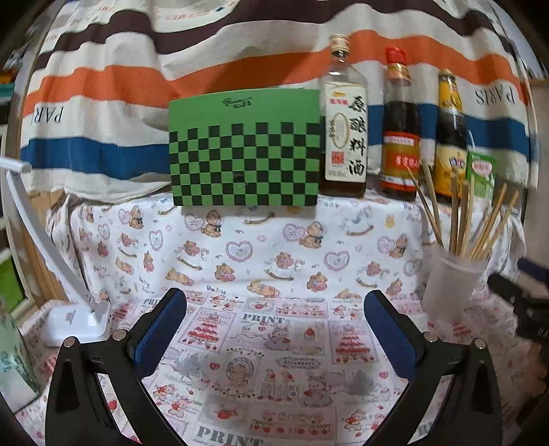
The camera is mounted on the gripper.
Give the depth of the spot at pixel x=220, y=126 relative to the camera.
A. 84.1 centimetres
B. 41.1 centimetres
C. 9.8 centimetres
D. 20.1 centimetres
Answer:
D
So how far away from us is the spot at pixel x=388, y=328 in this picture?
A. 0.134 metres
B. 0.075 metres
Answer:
B
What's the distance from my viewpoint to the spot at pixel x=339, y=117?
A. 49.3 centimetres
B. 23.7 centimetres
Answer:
B
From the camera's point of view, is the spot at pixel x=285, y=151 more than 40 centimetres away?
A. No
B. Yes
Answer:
A
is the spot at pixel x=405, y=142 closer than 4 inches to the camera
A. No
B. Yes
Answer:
A
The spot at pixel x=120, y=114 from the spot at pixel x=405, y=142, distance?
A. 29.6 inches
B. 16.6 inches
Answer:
B
